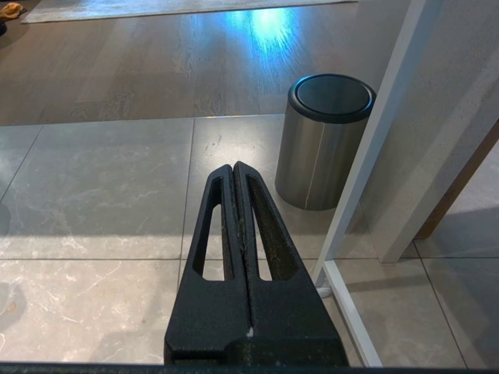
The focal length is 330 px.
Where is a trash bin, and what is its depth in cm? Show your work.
Pixel: (331, 99)
Endpoints: (293, 205), (339, 75)
Size in the image = √((339 - 293)² + (205 - 75)²) = 138 px
True size ≈ 35.5 cm
Distance = focal length × true size / size in the image = 330 × 35.5 / 138 = 84.9 cm
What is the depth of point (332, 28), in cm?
163.8
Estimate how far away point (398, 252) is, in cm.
78.5
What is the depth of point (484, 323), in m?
0.72
